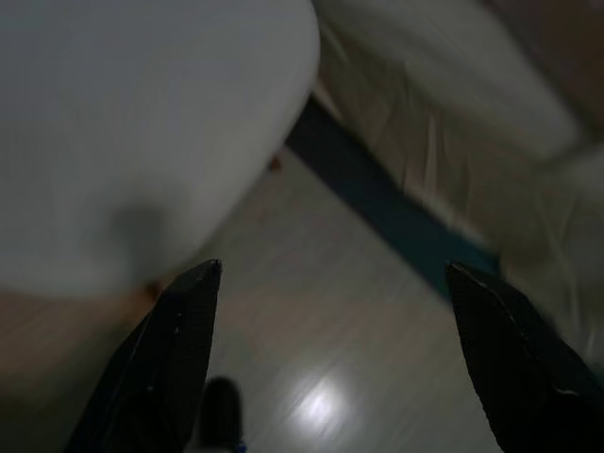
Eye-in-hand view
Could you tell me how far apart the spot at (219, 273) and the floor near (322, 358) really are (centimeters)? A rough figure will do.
61 cm.
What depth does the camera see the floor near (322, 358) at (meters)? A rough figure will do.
0.68 m.
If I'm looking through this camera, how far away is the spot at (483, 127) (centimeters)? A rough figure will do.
37 cm.
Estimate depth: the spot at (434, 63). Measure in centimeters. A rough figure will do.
37 cm.
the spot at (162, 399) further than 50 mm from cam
Yes.
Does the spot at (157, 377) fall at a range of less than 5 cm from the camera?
No.
